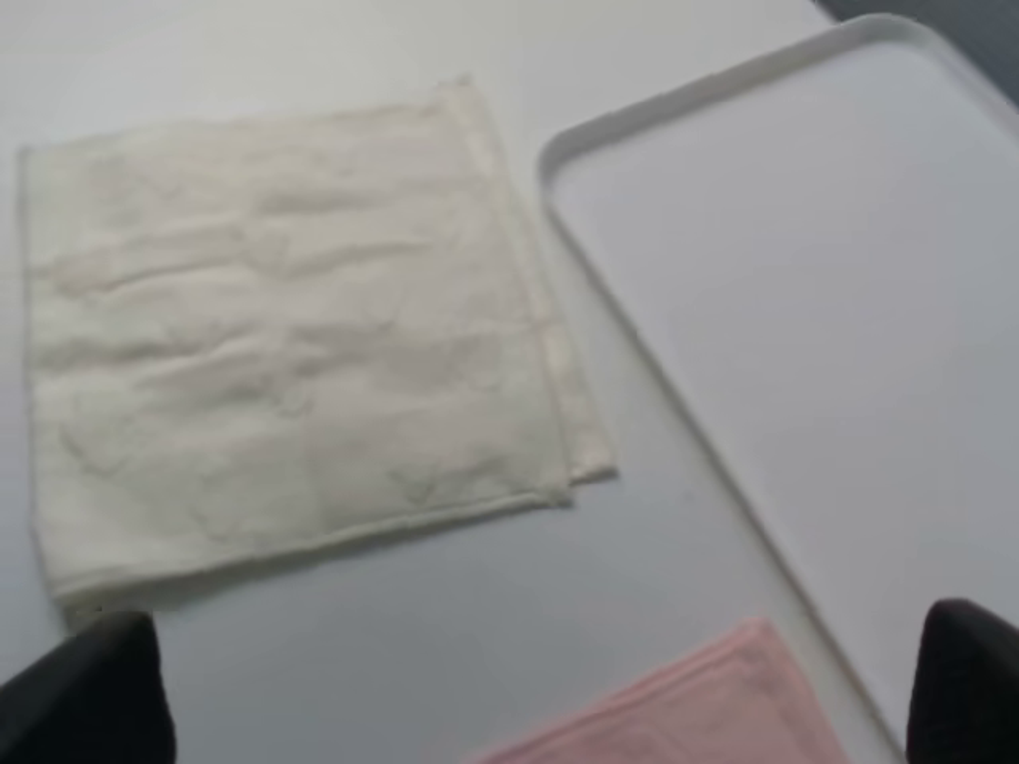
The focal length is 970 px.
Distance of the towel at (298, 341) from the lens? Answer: 45.4 centimetres
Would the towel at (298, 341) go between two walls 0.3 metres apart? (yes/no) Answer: yes
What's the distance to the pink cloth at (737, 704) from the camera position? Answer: 39.5 centimetres
